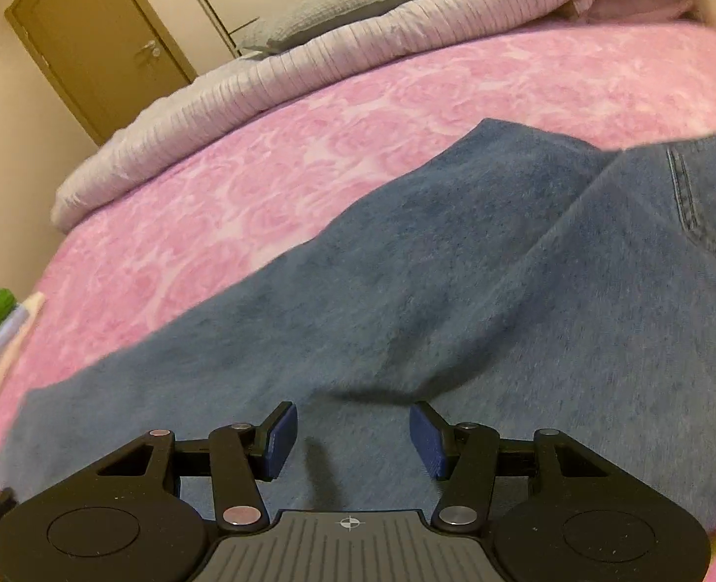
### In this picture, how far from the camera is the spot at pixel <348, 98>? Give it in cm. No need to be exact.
About 48 centimeters.

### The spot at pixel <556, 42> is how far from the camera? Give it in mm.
About 341 millimeters.

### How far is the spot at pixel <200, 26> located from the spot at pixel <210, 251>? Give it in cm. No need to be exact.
About 195 centimeters.

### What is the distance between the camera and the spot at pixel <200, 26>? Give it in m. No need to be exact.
About 1.49 meters.

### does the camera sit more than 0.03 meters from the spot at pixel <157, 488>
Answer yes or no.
Yes.

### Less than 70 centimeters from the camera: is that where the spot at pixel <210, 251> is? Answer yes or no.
Yes.

